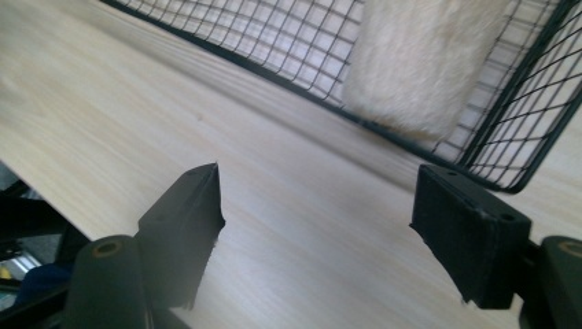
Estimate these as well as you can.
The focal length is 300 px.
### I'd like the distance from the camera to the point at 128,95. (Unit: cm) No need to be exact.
The camera is 26 centimetres from the point at 128,95.

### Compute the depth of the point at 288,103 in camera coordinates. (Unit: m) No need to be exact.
The camera is 0.21 metres from the point at 288,103.

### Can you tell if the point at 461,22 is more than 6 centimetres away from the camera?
Yep

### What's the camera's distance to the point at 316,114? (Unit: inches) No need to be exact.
I'd estimate 8 inches.

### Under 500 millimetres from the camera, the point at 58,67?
Yep

